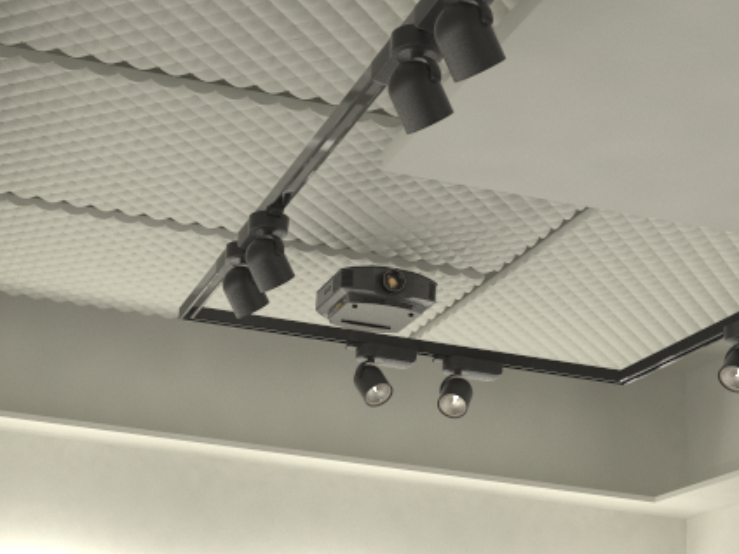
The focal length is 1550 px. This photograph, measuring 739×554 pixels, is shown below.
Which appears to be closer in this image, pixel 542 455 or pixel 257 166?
pixel 257 166

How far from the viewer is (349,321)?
5.13 metres

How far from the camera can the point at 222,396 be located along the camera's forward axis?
245 inches

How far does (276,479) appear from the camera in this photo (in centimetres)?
619

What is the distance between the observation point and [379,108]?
14.9ft

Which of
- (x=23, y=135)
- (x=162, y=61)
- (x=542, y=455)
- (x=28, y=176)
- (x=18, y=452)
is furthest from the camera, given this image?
(x=542, y=455)

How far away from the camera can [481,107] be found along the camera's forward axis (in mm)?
3321

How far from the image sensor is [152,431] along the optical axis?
583cm

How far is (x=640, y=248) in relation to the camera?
501 cm

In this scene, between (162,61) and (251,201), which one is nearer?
(162,61)

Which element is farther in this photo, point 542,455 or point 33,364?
point 542,455

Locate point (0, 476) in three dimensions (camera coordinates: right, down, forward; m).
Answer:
(-1.42, 0.77, 5.82)

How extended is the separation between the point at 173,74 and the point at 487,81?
1.07 meters

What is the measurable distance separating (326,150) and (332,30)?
19.2 inches

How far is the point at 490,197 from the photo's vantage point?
15.4ft

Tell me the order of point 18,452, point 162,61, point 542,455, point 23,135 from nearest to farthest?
1. point 162,61
2. point 23,135
3. point 18,452
4. point 542,455

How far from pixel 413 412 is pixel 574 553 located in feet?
2.95

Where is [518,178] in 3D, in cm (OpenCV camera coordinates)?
(34, -23, 367)

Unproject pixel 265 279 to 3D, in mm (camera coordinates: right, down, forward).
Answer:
(-246, 6, 3656)

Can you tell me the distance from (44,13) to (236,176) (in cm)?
104

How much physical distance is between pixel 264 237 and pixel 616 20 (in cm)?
108

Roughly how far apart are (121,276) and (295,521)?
1314 mm

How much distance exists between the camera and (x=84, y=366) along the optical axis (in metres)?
6.06
